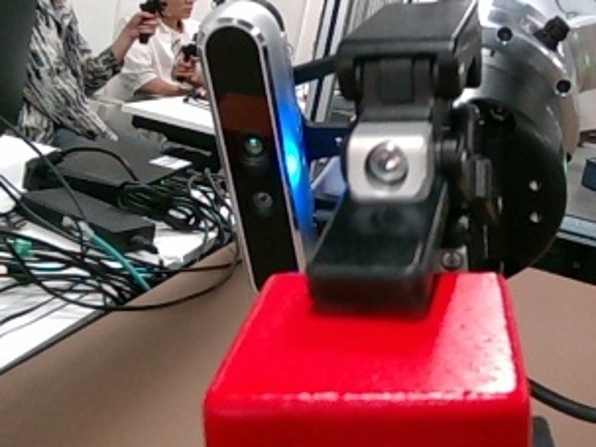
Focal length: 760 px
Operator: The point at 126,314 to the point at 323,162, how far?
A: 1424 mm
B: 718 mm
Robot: B
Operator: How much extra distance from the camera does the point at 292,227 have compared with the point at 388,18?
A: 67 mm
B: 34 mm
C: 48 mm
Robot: A
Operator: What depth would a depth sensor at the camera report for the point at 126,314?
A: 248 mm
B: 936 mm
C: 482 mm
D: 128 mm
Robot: B
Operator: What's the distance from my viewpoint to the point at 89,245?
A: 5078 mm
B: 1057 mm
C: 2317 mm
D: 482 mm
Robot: B
